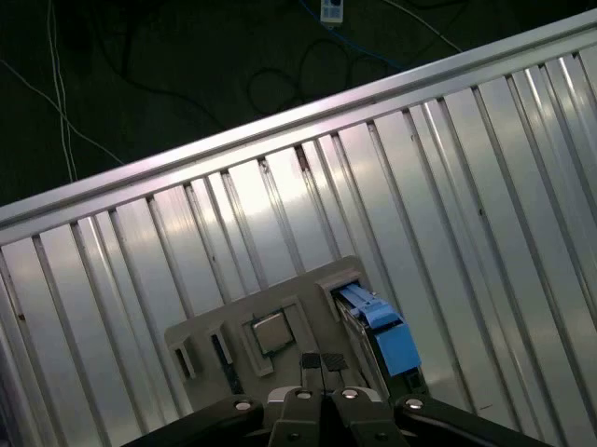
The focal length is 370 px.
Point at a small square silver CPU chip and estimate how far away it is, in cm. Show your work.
Pixel: (272, 331)
Endpoints: (266, 317), (279, 348)
Span in the image = √((279 − 266)² + (348 − 317)²) = 34 px
Physical span ≈ 3.3 cm
Depth = focal length × physical span / span in the image = 370 × 3.3 / 34 = 35.9 cm
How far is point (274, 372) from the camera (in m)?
0.365
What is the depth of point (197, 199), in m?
0.379
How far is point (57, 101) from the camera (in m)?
1.194
